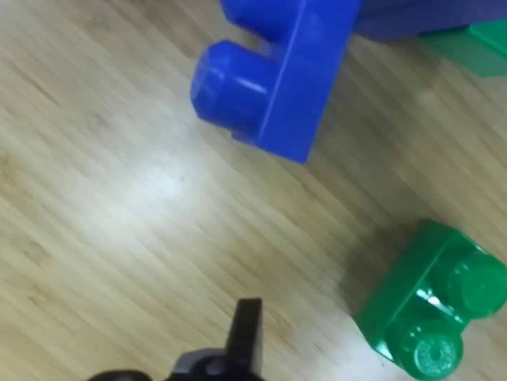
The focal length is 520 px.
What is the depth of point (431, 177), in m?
0.249
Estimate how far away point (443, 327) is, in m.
0.208
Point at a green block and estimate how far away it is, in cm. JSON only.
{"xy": [444, 286], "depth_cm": 21.2}
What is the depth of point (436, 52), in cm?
23.2
